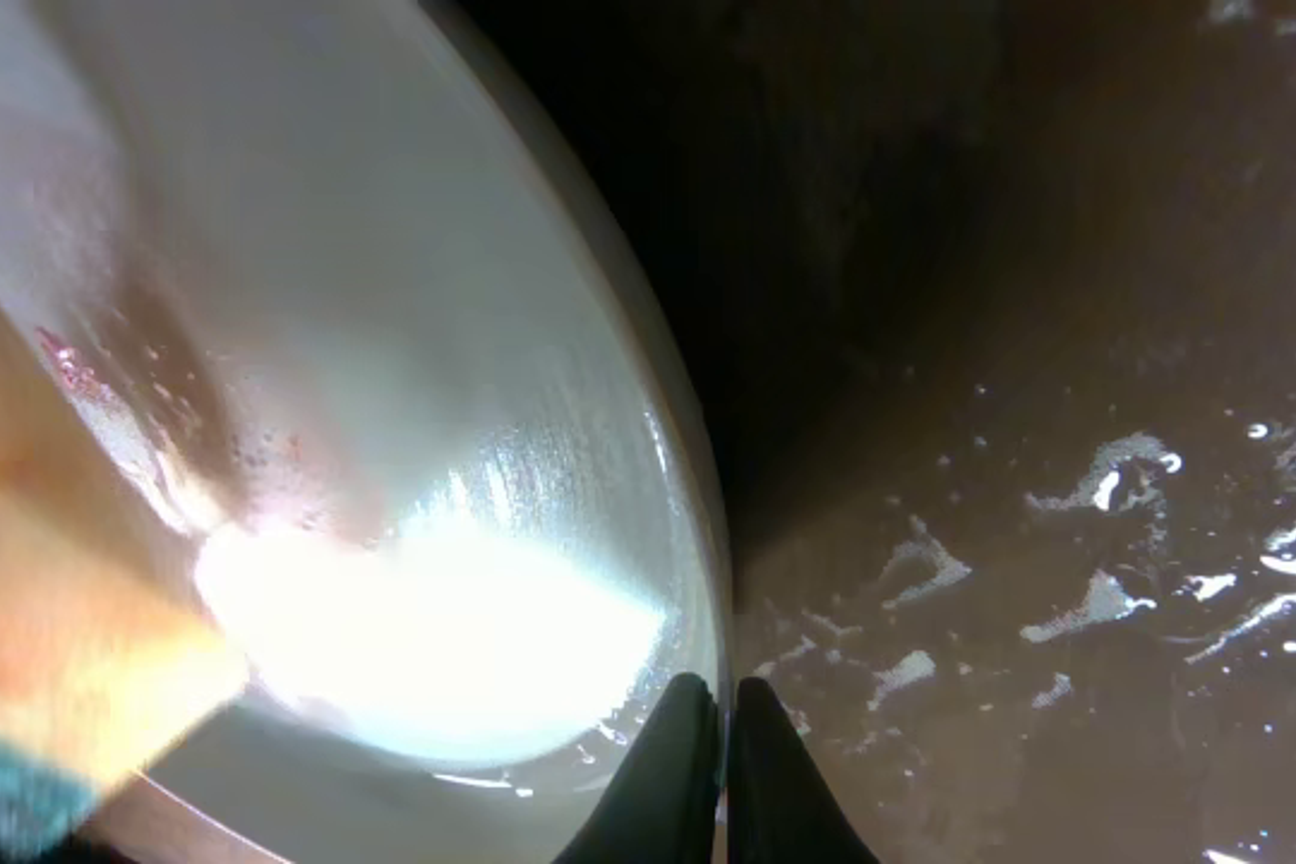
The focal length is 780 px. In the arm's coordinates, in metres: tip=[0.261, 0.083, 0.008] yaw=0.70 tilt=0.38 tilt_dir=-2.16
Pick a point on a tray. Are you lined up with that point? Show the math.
Tray: at (1158, 483)
Where the gripper would land: (757, 627)
Offset right in the image ≈ 0.041 m
Offset up in the image ≈ 0.035 m
Image right, in the arm's axes = (cos(yaw), sin(yaw)) = (cos(0.70), sin(0.70)) = (0.765, 0.644)
Image up, in the arm's axes = (-sin(yaw), cos(yaw)) = (-0.644, 0.765)
Move = offset right · image right + offset up · image up = 0.041 · (0.765, 0.644) + 0.035 · (-0.644, 0.765) = (0.009, 0.053) m
Goal = tip + move = (0.261, 0.083) + (0.009, 0.053) = (0.270, 0.136) m
Length of the move = √(0.009² + 0.053²) = 0.054 m
Lined up (within 0.02 m)? 0.054 ≥ 0.02, so no
